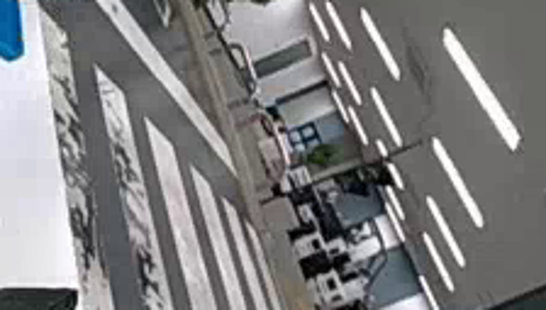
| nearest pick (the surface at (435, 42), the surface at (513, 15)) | The surface at (513, 15). |
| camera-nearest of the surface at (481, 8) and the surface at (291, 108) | The surface at (481, 8). |
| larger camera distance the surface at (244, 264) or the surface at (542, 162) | The surface at (244, 264). |
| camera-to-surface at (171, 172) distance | 4.17 m. |
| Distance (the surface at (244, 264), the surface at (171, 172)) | 1.69 m. |
